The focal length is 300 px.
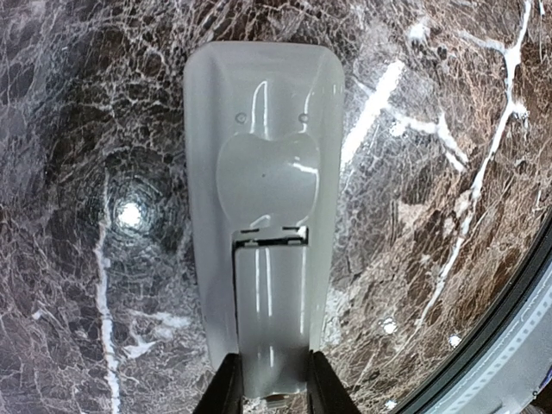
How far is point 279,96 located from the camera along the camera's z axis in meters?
0.08

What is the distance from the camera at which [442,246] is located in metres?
0.13

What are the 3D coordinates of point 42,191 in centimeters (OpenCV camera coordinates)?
(-8.8, -0.6, 9.2)

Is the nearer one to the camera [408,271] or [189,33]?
[189,33]

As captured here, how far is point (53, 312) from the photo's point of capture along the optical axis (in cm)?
11.1

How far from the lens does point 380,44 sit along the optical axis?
0.10 metres

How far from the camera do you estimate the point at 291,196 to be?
0.09 m

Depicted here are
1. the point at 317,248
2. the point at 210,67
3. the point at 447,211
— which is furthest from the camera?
the point at 447,211

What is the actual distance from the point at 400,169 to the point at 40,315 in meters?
0.18

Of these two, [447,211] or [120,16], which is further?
[447,211]

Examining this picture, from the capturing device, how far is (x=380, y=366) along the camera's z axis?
16.0 centimetres

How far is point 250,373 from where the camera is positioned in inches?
3.50

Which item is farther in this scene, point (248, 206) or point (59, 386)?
point (59, 386)

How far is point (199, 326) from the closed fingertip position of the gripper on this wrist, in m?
0.05

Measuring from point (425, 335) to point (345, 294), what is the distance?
79 mm

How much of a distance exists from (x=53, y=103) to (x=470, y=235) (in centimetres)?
20.2

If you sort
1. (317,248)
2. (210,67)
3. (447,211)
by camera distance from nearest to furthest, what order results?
1. (210,67)
2. (317,248)
3. (447,211)

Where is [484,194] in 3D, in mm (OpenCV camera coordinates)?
(114, -7, 128)

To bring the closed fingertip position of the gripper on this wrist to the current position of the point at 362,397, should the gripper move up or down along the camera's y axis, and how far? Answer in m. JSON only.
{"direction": "down", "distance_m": 0.078}

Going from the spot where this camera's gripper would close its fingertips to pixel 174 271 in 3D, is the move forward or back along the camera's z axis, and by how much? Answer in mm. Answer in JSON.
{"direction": "forward", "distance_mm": 21}

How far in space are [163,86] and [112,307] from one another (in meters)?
0.10

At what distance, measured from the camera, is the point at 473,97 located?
108 millimetres

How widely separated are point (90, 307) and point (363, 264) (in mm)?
126

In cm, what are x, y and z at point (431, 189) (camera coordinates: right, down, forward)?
(7.4, -0.9, 12.0)

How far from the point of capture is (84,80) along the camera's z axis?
8.3cm

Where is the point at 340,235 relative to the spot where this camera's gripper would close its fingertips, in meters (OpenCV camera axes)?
(0.027, -0.043, 0.027)

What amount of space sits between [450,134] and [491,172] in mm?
40
